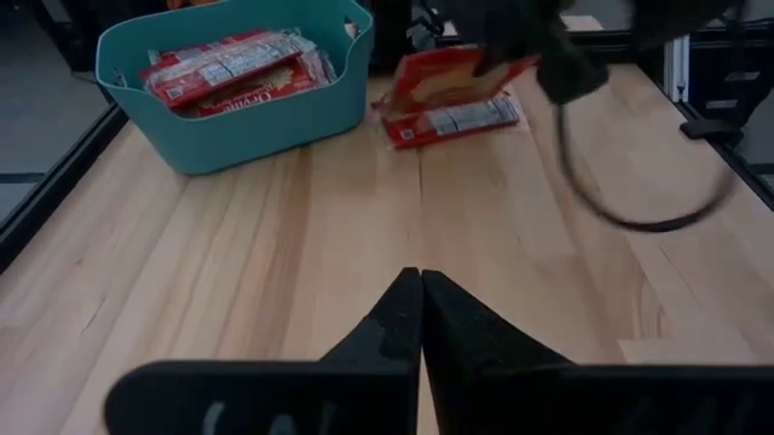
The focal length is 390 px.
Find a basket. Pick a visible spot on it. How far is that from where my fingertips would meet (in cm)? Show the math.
Where the fingertips would meet: at (426, 289), depth ~ 11.0 cm
Basket: at (202, 145), depth ~ 39.6 cm
Ahead = object depth - fingertip depth = 39.6 - 11.0 = 28.6 cm
Right of the fingertips ~ -20.1 cm
Down from the fingertips ~ -9.6 cm
Straight-line distance = sqrt(ahead**2 + right**2 + down**2) = sqrt(28.6**2 + (-20.1)**2 + (-9.6)**2) = 36.3 cm
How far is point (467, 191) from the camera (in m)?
0.397
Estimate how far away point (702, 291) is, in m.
0.309
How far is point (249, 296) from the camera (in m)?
0.319
